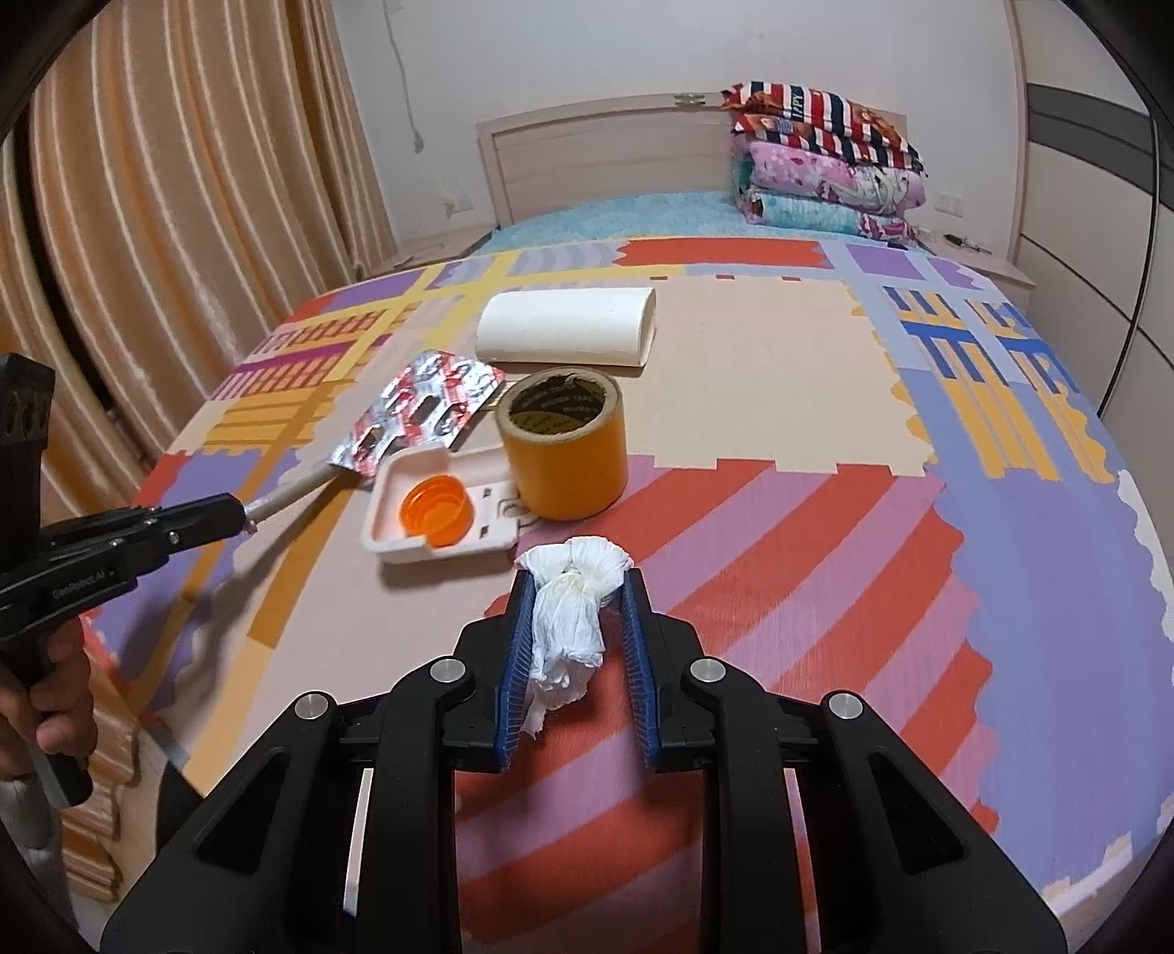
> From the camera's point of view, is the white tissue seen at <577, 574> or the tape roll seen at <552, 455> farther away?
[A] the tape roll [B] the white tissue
A
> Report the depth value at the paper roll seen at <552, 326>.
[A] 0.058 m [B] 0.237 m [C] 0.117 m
B
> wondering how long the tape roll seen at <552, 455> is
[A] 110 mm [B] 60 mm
B
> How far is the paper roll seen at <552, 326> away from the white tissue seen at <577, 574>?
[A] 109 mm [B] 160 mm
B
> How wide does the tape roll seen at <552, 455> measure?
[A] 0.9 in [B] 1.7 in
B
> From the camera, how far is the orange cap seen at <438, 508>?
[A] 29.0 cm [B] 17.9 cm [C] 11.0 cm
B
